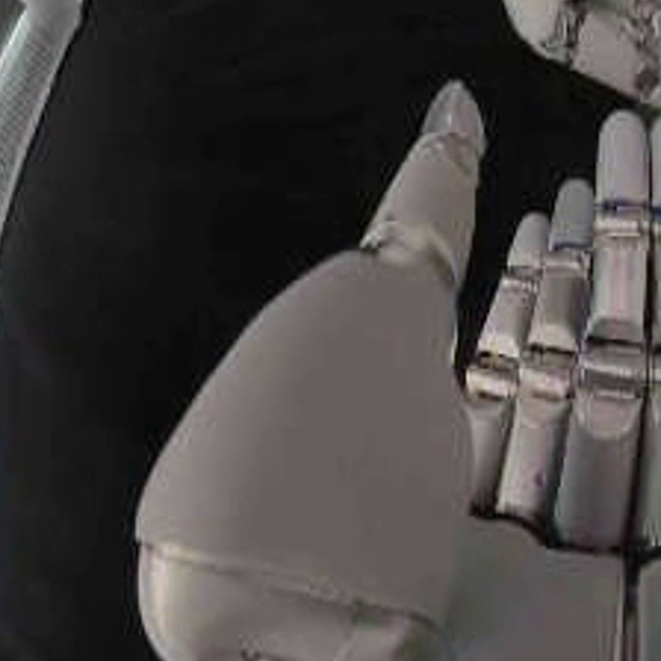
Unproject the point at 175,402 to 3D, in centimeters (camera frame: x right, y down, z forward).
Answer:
(-26.0, 9.8, 66.3)

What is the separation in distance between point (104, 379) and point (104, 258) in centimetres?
21.3

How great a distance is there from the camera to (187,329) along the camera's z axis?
69.0cm

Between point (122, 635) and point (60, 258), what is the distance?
656 mm

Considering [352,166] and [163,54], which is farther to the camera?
[163,54]

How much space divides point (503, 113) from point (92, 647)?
1048 millimetres

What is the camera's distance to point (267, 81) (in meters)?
0.78

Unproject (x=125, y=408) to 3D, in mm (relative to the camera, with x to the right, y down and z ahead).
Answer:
(-371, 116, 694)

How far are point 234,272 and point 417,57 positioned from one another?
0.46 meters

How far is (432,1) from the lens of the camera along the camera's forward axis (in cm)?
69.5

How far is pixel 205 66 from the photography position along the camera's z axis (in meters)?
0.86

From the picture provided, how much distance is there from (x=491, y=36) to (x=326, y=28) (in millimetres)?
351

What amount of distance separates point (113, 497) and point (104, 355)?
0.21 m

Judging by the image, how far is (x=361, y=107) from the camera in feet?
2.25

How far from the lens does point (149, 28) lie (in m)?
1.01

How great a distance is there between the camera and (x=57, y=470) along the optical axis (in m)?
0.71

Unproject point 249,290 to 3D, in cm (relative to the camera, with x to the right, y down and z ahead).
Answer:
(-13.5, -5.1, 67.0)

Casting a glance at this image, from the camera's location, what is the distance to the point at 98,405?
715mm

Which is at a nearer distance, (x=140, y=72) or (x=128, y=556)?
(x=128, y=556)

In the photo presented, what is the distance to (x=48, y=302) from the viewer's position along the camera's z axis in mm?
832

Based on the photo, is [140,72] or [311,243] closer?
[311,243]
